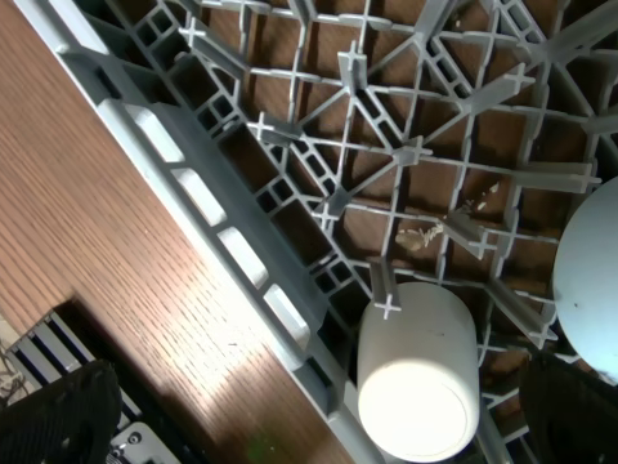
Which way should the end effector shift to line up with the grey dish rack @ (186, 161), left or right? With the gripper as reference, the grey dish rack sits to the left.
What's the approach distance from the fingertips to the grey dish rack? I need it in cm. Only counting the approach direction, the grey dish rack is forward of the fingertip plane by 15.7 cm.
